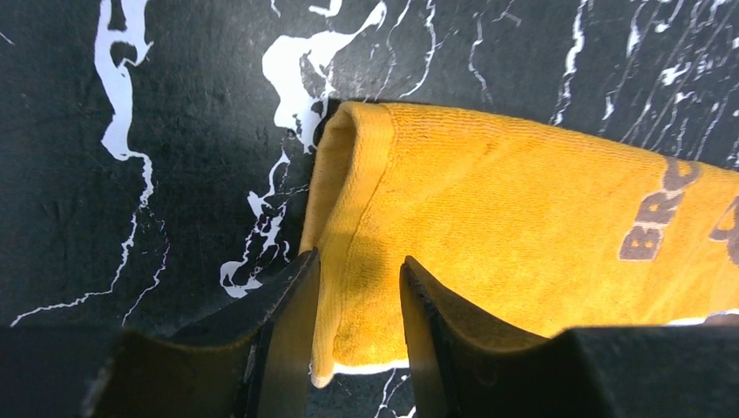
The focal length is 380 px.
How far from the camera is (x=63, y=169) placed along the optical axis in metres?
0.112

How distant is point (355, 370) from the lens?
17.1 centimetres

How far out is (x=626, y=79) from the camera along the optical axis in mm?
191

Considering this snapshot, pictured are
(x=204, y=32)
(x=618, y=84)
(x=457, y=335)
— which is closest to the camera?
(x=457, y=335)

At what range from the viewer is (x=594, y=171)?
191mm

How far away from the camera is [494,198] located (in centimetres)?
17.2

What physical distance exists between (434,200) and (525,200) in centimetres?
5.3

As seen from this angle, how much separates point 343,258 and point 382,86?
0.067 metres

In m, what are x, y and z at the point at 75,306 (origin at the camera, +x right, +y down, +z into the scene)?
(-0.097, 0.032, 0.126)

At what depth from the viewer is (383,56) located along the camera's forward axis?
13.8cm

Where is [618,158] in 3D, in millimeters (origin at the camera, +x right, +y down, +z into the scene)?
(133, -28, 194)

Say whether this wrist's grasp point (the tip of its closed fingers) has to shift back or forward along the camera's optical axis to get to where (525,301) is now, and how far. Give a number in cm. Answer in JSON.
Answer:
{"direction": "forward", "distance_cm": 5.9}

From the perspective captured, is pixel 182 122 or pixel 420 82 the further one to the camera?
pixel 420 82

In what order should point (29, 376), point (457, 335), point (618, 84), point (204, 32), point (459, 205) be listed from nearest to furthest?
point (29, 376)
point (457, 335)
point (204, 32)
point (459, 205)
point (618, 84)

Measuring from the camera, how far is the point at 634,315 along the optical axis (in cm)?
25.7

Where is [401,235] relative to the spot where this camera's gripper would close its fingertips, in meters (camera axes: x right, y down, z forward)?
(0.018, -0.009, 0.008)

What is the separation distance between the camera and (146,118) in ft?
0.380

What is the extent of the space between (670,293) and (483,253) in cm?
18.5

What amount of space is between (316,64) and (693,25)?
8.17 inches

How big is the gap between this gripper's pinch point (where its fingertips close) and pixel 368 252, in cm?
0.6

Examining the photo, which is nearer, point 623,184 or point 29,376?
point 29,376

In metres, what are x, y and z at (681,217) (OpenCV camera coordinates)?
(0.205, 0.003, 0.240)

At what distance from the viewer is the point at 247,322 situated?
8.1 centimetres

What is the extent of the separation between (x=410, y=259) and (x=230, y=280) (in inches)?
2.73

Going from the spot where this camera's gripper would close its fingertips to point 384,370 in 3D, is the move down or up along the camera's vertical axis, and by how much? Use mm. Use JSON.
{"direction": "down", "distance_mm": 58}

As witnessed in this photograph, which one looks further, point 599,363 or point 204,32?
point 204,32

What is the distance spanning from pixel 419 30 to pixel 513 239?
109mm
